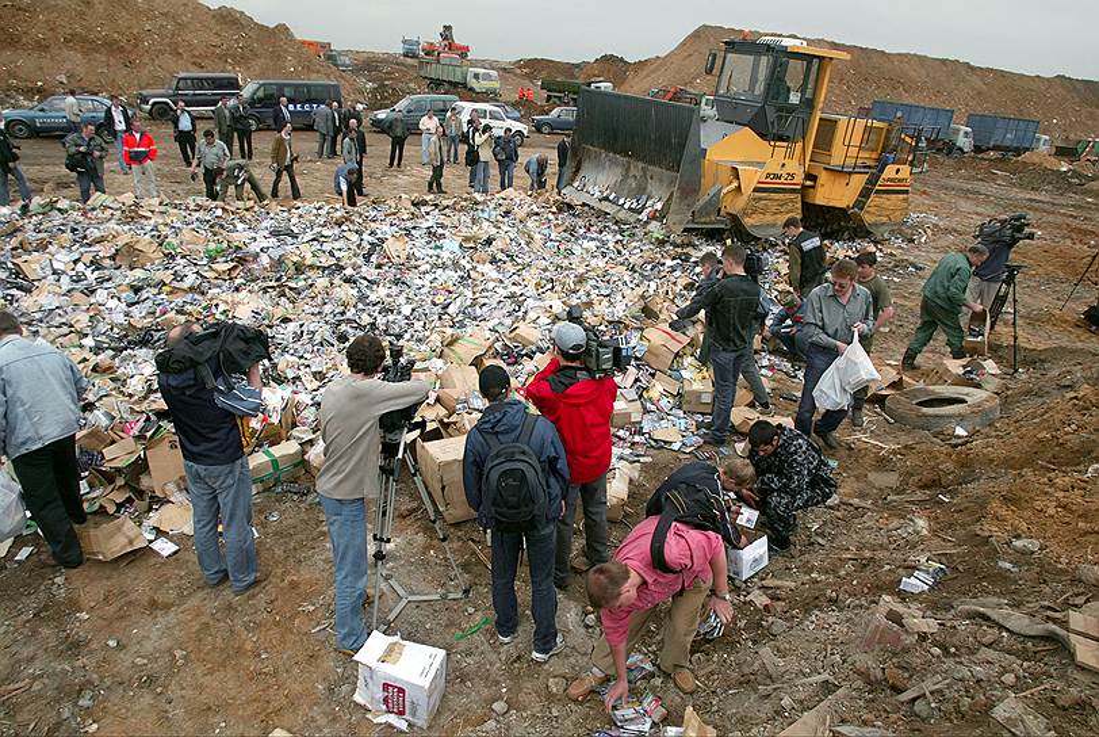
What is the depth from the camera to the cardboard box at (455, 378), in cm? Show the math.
Opposite edges: (438, 381), (478, 381)
Actual size across the line of sight ≈ 34.9 cm
Size in the image = 478 − 438 = 40 px
Focal length ≈ 660 px
Depth = focal length × actual size / size in the image = 660 × 34.9 / 40 = 575.9 cm
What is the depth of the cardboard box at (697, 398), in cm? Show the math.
Opposite edges: (697, 381), (697, 413)
Actual size across the line of sight ≈ 30.6 cm
Size in the image = 413 − 381 = 32 px
Depth = focal length × actual size / size in the image = 660 × 30.6 / 32 = 631.1 cm
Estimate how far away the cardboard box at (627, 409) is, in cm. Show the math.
Opposite edges: (621, 394), (621, 429)
Actual size across the line of sight ≈ 30.2 cm
Size in the image = 429 − 394 = 35 px
Depth = focal length × actual size / size in the image = 660 × 30.2 / 35 = 569.5 cm
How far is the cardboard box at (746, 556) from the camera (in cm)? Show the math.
Opposite edges: (728, 569), (769, 553)
Actual size across the line of sight ≈ 26.6 cm
Size in the image = √((769 − 728)² + (569 − 553)²) = 44 px
Depth = focal length × actual size / size in the image = 660 × 26.6 / 44 = 399.0 cm
